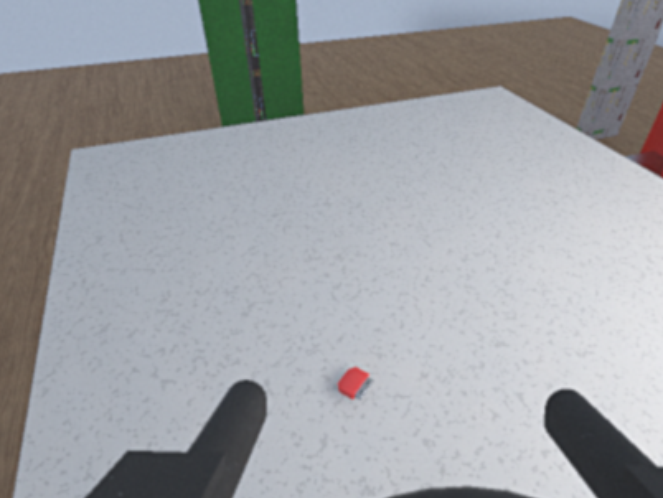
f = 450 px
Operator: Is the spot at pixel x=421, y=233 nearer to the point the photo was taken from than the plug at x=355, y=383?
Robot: no
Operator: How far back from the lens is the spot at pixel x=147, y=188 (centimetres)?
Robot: 87.8
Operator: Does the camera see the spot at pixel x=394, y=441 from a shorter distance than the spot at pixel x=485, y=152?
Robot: yes
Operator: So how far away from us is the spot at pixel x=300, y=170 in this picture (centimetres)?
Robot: 92.1
